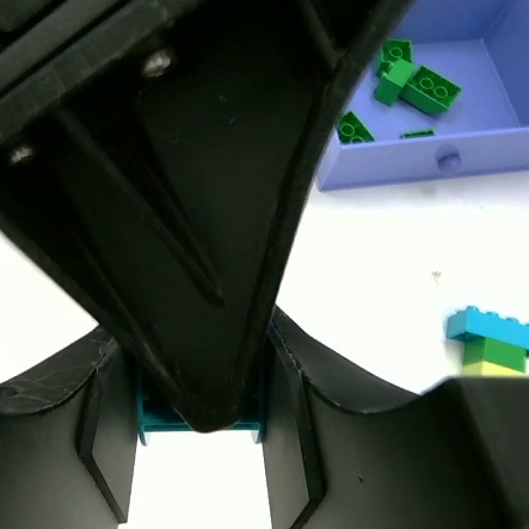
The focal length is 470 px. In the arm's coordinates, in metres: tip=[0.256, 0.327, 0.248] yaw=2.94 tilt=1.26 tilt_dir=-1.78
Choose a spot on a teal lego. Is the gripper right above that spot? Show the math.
Teal lego: at (469, 325)
Spot straight below the gripper: (199, 306)
Gap right in the picture ≈ 0.217 m
Gap up in the picture ≈ 0.045 m (measured parallel to the ground, though from here the point appears below the landing spot)
Picture right, in the arm's axes = (cos(yaw), sin(yaw)) = (cos(2.94), sin(2.94)) = (-0.980, 0.200)
Picture up, in the arm's axes = (-sin(yaw), cos(yaw)) = (-0.200, -0.980)
Move = gap right × picture right + gap up × picture up = 0.217 × (-0.980, 0.200) + 0.045 × (-0.200, -0.980) = (-0.222, -0.001) m
New position = tip + move = (0.256, 0.327) + (-0.222, -0.001) = (0.034, 0.326) m
Length of the move = √((-0.222)² + (-0.001)²) = 0.222 m
Lined up (within 0.02 m)? 0.222 ≥ 0.02, so no
